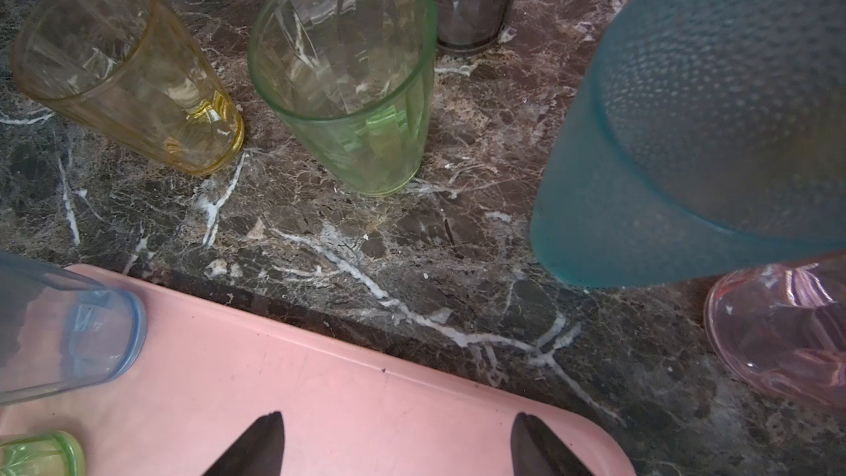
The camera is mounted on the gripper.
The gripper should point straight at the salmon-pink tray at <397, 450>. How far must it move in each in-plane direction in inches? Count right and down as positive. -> (+0.1, +3.1)
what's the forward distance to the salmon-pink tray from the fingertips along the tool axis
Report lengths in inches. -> 1.8
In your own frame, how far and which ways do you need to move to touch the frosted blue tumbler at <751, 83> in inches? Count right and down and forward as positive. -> (+4.9, -3.5, +2.3)
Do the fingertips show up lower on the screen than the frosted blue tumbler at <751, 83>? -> yes
